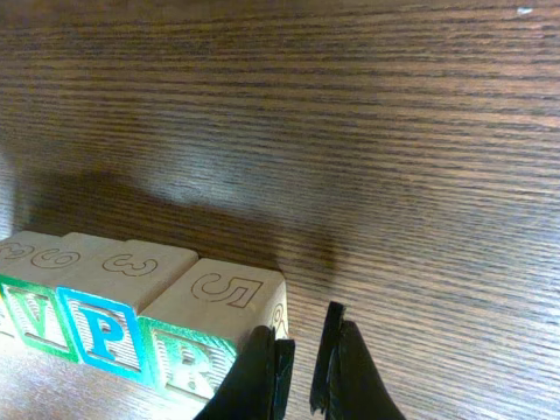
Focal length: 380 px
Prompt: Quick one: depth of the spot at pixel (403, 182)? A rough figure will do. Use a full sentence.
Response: The camera sees the spot at pixel (403, 182) at a depth of 0.09 m.

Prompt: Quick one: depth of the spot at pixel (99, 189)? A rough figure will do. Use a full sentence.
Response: The camera sees the spot at pixel (99, 189) at a depth of 0.13 m.

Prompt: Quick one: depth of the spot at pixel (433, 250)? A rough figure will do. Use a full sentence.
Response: The camera sees the spot at pixel (433, 250) at a depth of 0.09 m.

